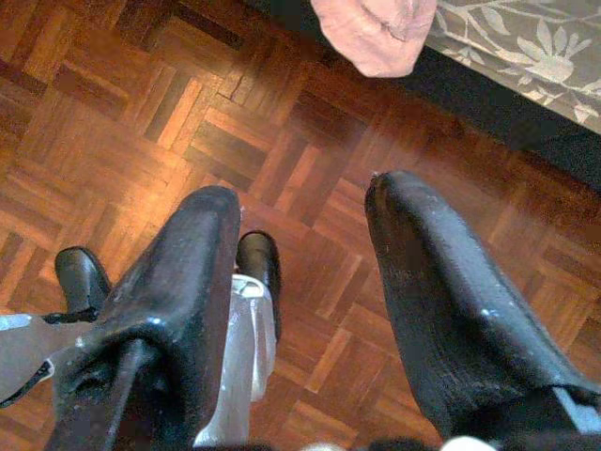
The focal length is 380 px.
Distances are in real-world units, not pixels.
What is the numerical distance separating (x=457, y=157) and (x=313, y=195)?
27.0cm

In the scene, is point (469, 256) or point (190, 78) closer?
point (469, 256)

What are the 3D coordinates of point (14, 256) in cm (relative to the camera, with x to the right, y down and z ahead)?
(-50.5, 6.1, 67.0)

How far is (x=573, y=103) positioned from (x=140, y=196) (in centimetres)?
66.2

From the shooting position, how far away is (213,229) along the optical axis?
0.229 feet

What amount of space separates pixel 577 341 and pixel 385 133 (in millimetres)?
540

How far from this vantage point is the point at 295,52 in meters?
0.657

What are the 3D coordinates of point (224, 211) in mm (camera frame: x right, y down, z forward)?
(-15, -2, 77)

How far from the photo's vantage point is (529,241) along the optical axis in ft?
2.261

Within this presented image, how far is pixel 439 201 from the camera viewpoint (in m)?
0.075

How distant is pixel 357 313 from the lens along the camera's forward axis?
2.268 feet

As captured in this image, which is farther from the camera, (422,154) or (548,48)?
(422,154)

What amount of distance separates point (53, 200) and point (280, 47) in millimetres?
486

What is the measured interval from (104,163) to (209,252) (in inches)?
27.12

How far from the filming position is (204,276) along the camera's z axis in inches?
2.41

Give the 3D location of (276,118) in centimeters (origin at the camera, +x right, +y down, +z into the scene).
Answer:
(-3.6, -18.4, 66.6)

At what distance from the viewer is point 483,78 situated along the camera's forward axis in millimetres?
480

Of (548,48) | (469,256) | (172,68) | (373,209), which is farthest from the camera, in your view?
(172,68)

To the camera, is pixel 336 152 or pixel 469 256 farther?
pixel 336 152

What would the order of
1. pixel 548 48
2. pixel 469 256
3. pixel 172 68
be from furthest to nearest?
pixel 172 68
pixel 548 48
pixel 469 256

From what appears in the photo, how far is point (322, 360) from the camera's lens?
0.694 meters

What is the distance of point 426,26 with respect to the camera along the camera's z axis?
39.2cm

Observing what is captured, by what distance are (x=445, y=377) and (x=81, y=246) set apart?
0.727 metres
